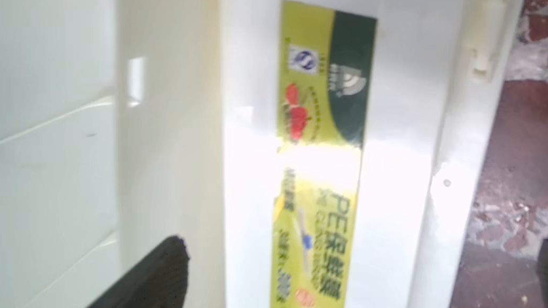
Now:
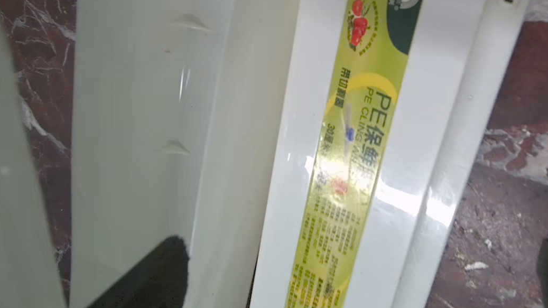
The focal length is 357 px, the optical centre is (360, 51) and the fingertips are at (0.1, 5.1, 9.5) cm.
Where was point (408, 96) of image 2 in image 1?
[369, 196]
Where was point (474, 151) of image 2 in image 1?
[461, 238]
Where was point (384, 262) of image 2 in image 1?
out of view
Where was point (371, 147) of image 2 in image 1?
[335, 256]
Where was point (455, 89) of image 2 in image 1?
[425, 181]
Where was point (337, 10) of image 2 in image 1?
[267, 101]
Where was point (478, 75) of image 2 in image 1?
[454, 157]
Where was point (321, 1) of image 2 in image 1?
[245, 93]
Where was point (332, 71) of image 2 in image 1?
[273, 172]
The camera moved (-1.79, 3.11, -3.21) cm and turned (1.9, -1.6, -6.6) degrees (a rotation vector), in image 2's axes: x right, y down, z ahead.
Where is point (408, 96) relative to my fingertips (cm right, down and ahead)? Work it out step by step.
Same point in image 1: (369, 196)
Lens distortion: small
Without the rotation = (369, 196) rotated by (-1.9, 1.6, 6.6) degrees = (361, 211)
Shift in y = 211 - 96 = 115 px
Pixels from centre = 211 - 51 = 160 px
Depth = (focal length * move down - pixels from centre * move ahead) / shift = (357 * 3.11 - 160 * (-3.21)) / 115 = (1110.27 - (-513.6)) / 115 = 1623.87 / 115 = 14.1 cm
Right of the camera = (x - centre x) * depth / focal length = (408 - 360) * 14.1 / 357 = 1.9 cm
Down from the camera = (y - centre y) * depth / focal length = (96 - 51) * 14.1 / 357 = 1.8 cm
From the fingertips = (right, down, depth) - fingertips = (1.9, 1.8, 14.1) - (0.1, 5.1, 9.5) = (1.8, -3.3, 4.6) cm
Between the fingers? no
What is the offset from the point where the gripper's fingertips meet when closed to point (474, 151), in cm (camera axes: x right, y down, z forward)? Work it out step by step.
Same point in image 1: (461, 238)
Lens distortion: small
Without the rotation = (461, 238) rotated by (-1.9, 1.6, 6.6) degrees = (450, 266)
Shift in y = 266 - 151 = 115 px
Pixels from centre = 266 - 51 = 215 px
Depth = (focal length * move down - pixels from centre * move ahead) / shift = (357 * 3.11 - 215 * (-3.21)) / 115 = (1110.27 - (-690.15)) / 115 = 1800.42 / 115 = 15.7 cm
Right of the camera: about 5.0 cm
Down from the camera: about 4.1 cm
From the fingertips = (right, down, depth) - fingertips = (5.0, 4.1, 15.7) - (0.1, 5.1, 9.5) = (4.9, -1.0, 6.2) cm
Between the fingers? no
